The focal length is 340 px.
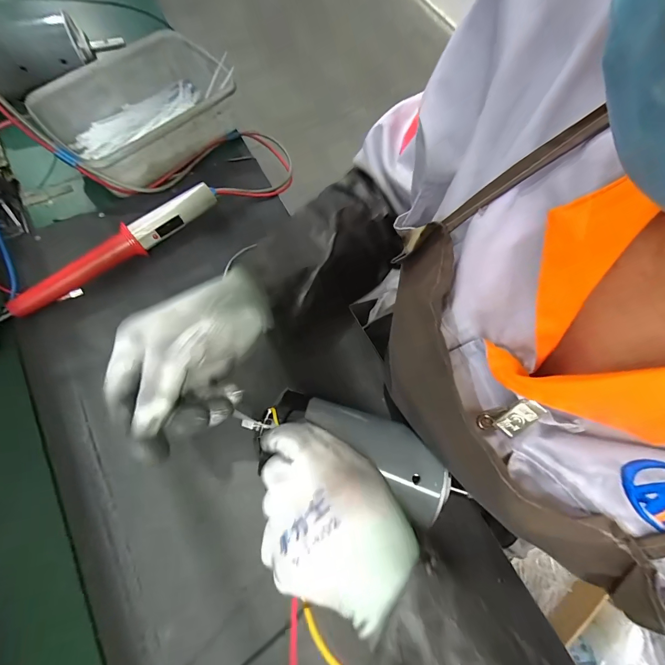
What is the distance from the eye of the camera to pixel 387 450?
0.284 metres

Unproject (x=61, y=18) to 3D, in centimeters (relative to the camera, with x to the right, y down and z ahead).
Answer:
(-36.5, -42.2, 45.8)

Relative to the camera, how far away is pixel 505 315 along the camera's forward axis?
0.626 ft

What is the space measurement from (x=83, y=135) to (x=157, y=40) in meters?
0.164

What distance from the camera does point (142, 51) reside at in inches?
18.27

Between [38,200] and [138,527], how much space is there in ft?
1.399

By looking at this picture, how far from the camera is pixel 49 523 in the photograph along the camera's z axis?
38.6cm

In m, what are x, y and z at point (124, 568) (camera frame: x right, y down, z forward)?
(-0.186, 0.211, 0.304)

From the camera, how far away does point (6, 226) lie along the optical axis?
42.1cm

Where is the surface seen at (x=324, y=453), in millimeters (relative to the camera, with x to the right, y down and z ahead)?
(-5, 79, 222)

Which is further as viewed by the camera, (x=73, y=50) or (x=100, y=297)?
(x=73, y=50)

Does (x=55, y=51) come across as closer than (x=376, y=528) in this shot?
No

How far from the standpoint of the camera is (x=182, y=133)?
429 mm

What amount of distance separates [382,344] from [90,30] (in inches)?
26.93

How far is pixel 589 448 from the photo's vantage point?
0.502 ft

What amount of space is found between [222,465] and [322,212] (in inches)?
10.40

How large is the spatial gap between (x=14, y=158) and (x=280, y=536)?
0.619 m

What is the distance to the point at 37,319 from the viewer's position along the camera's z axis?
14.82 inches

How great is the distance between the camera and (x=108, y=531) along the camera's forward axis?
0.314 metres

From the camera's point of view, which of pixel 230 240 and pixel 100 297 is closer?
pixel 100 297

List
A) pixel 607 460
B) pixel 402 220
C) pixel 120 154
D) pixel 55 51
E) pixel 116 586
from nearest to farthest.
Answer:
pixel 607 460 < pixel 402 220 < pixel 116 586 < pixel 120 154 < pixel 55 51

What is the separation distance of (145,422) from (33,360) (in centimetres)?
23.7

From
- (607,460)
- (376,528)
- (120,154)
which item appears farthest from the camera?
(120,154)
